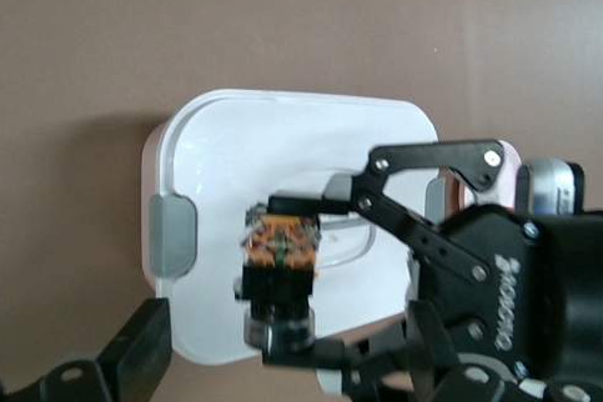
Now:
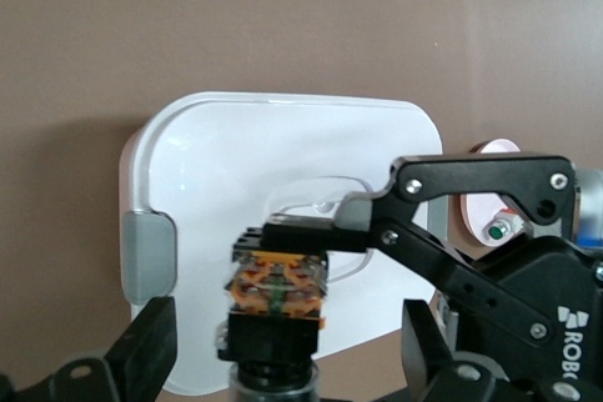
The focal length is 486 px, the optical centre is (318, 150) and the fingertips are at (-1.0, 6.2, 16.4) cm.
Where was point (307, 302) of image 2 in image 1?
[304, 256]
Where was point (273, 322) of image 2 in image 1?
[278, 271]
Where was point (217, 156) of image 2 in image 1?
[233, 147]
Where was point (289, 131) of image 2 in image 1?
[297, 126]
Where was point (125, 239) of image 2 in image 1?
[149, 221]
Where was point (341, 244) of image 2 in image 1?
[328, 209]
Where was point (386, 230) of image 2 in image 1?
[363, 199]
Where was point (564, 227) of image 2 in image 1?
[519, 203]
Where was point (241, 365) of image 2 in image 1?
[253, 305]
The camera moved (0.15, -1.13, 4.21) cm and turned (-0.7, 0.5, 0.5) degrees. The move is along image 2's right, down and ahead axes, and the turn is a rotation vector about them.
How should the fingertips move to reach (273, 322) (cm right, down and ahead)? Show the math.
In image 1: (278, 271)
Lens distortion: small
Corrected for the turn = (278, 271) rotated by (0.7, -0.5, -0.5) degrees = (275, 265)
Disparity in y = 265 − 322 = -57 px
Pixels from centre = 265 − 150 = 115 px
Depth = (focal length × move down − pixels from centre × move ahead) ÷ disparity = (486 × (-1.13) − 115 × 4.21) ÷ (-57) = (-549.18 − 484.15) ÷ (-57) = -1033.33 ÷ (-57) = 18.1 cm
Right of the camera = (x − centre x) × depth ÷ focal length = (273 − 318) × 18.1 ÷ 486 = -1.7 cm
Down from the camera = (y − centre y) × depth ÷ focal length = (322 − 150) × 18.1 ÷ 486 = 6.4 cm
Offset = (right, down, depth) − fingertips = (-1.7, 6.4, 18.1) − (-1.0, 6.2, 16.4) = (-0.7, 0.2, 1.7) cm
Between the fingers? no
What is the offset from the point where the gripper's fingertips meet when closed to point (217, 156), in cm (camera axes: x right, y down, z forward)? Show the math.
In image 1: (233, 147)
Lens distortion: small
Corrected for the turn = (233, 147) rotated by (0.7, -0.5, -0.5) degrees = (229, 142)
Disparity in y = 142 − 156 = -14 px
Pixels from centre = 142 − 150 = -8 px
Depth = (focal length × move down − pixels from centre × move ahead) ÷ disparity = (486 × (-1.13) − (-8) × 4.21) ÷ (-14) = (-549.18 − (-33.68)) ÷ (-14) = -515.5 ÷ (-14) = 36.8 cm
Right of the camera = (x − centre x) × depth ÷ focal length = (217 − 318) × 36.8 ÷ 486 = -7.6 cm
Down from the camera = (y − centre y) × depth ÷ focal length = (156 − 150) × 36.8 ÷ 486 = 0.5 cm
Offset = (right, down, depth) − fingertips = (-7.6, 0.5, 36.8) − (-1.0, 6.2, 16.4) = (-6.6, -5.7, 20.4) cm
Between the fingers? no
